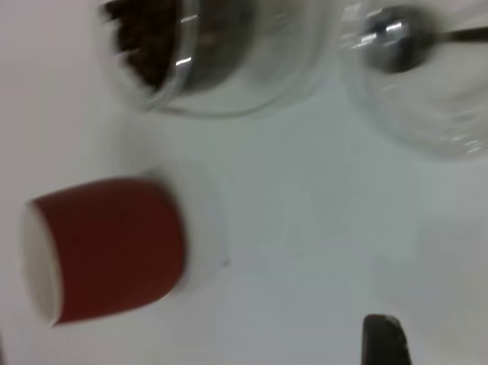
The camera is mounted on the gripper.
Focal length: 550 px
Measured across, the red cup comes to 114 millimeters.
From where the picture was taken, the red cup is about 346 millimeters away.
